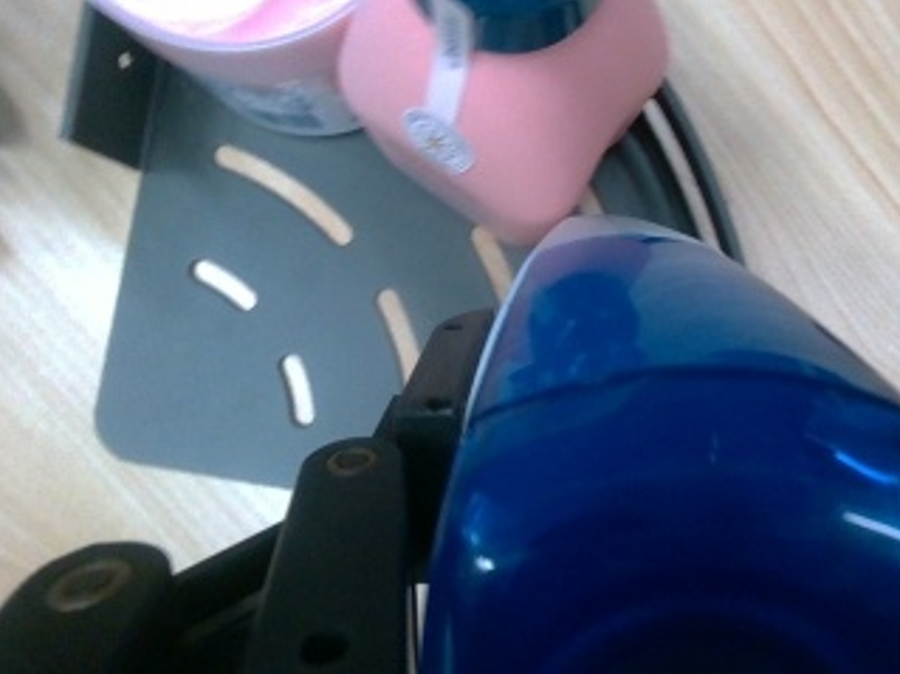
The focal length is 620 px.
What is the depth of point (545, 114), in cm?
12.2
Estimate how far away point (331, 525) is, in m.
0.067
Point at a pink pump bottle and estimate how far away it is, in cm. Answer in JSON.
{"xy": [497, 86], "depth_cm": 11.5}
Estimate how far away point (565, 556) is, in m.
0.060
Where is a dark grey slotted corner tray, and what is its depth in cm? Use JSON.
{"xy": [196, 413], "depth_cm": 21.3}
